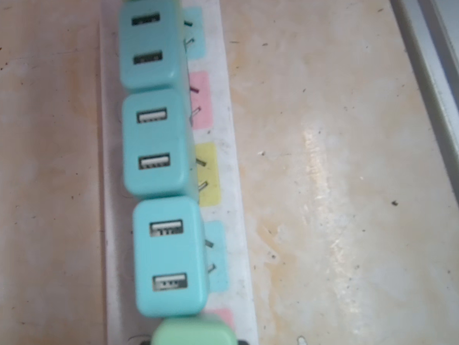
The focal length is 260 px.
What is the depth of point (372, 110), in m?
0.171
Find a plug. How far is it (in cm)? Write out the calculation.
Position in the image: (159, 161)
Edges: (155, 90), (161, 196)
Span in pixels = √((161 - 155)² + (196 - 90)²) = 106 px
True span ≈ 4.0 cm
Distance from the camera = focal length · true span / span in pixels = 260 · 4.0 / 106 = 9.8 cm
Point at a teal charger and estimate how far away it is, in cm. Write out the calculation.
Position in the image: (172, 282)
Edges: (134, 259), (205, 254)
Span in pixels = √((205 - 134)² + (259 - 254)²) = 71 px
True span ≈ 2.5 cm
Distance from the camera = focal length · true span / span in pixels = 260 · 2.5 / 71 = 9.2 cm
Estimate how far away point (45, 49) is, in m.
0.204
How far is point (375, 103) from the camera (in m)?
0.171
